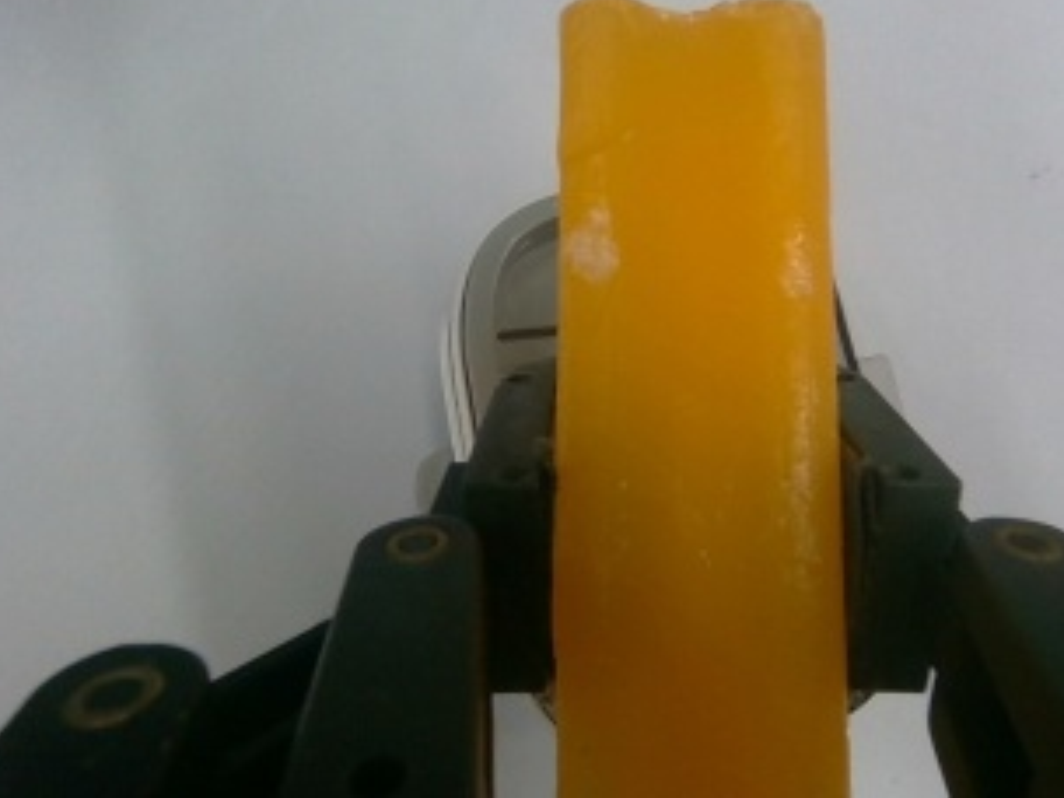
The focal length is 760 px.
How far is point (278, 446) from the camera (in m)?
0.204
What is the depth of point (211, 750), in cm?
5.8
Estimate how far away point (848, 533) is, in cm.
7.9
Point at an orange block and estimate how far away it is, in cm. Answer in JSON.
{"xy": [694, 393], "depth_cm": 7.6}
